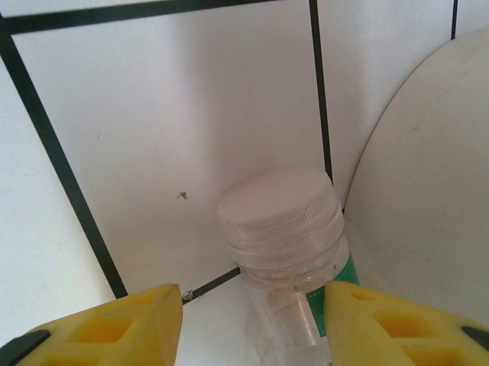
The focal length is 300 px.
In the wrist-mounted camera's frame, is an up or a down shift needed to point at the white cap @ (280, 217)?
up
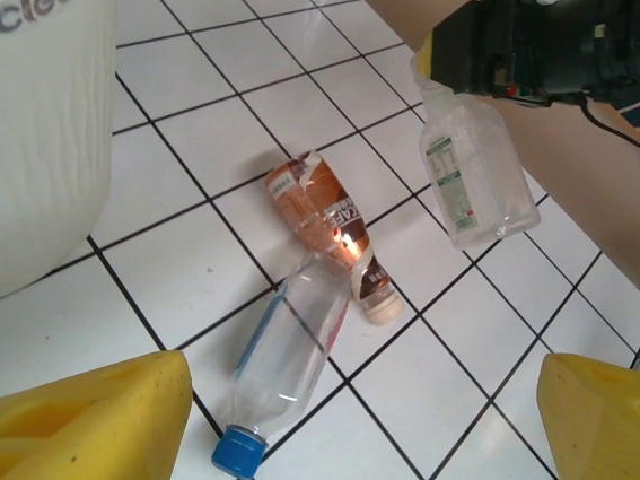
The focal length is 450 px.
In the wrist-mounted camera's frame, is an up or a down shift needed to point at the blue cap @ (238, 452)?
down
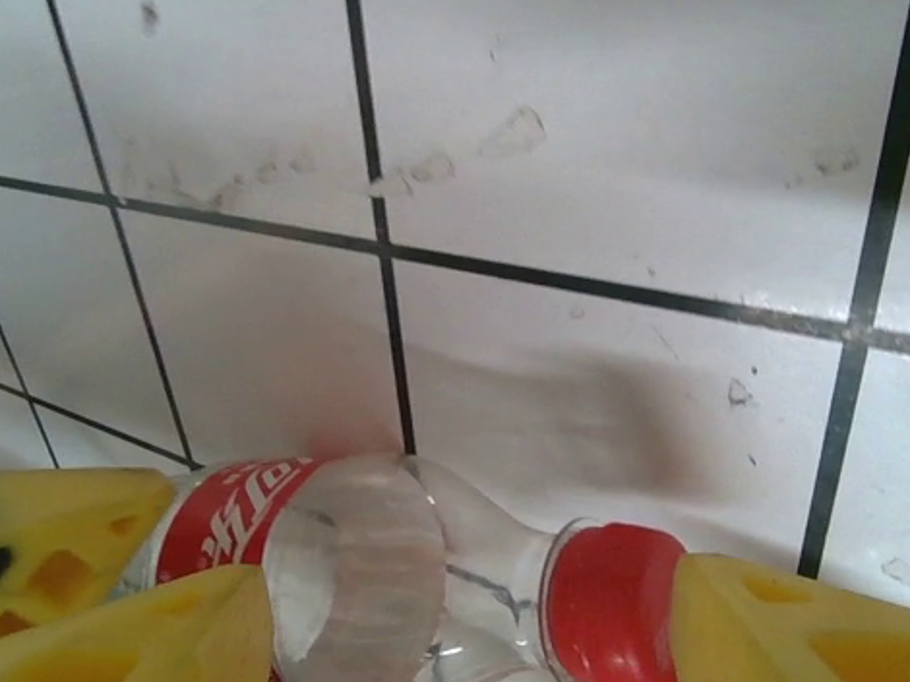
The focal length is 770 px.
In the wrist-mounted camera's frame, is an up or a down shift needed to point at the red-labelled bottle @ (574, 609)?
down
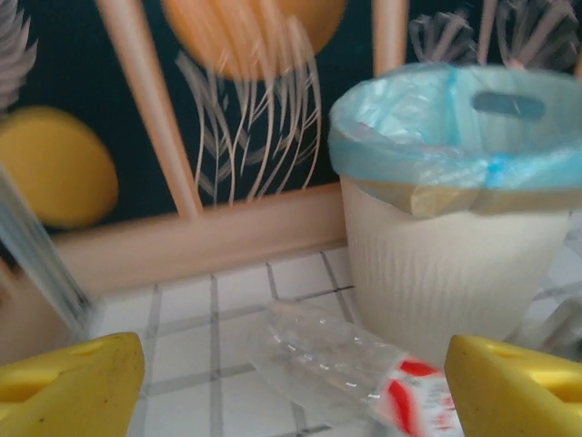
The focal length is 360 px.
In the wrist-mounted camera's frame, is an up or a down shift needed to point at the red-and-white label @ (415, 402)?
down
